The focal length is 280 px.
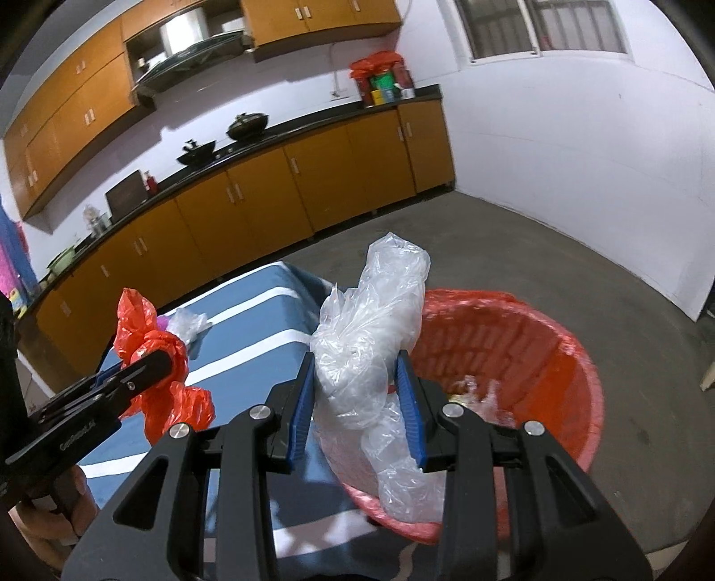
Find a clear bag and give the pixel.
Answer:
(370,339)

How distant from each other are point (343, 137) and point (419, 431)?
1759 mm

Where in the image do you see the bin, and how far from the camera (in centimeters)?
(536, 357), 27.3 centimeters

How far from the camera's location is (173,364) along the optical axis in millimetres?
150

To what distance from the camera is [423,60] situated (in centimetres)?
143.4

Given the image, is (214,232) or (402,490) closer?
(402,490)

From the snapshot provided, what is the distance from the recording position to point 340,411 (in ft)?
0.338

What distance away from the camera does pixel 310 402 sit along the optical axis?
0.318 feet

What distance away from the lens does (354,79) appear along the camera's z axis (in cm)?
176.5

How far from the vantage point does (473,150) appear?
5.082 ft

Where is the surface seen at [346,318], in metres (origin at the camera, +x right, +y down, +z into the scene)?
(-0.005, 0.013, 0.127)

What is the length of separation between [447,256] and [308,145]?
3.422ft

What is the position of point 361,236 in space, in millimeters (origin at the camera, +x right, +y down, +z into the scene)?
(23, -341, 1710)

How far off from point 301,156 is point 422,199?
949 millimetres

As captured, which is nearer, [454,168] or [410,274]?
[410,274]

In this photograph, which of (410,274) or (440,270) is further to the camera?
(440,270)

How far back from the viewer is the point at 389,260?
15.4 cm

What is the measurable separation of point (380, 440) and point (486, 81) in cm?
176.6

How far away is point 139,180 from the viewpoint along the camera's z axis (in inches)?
60.33
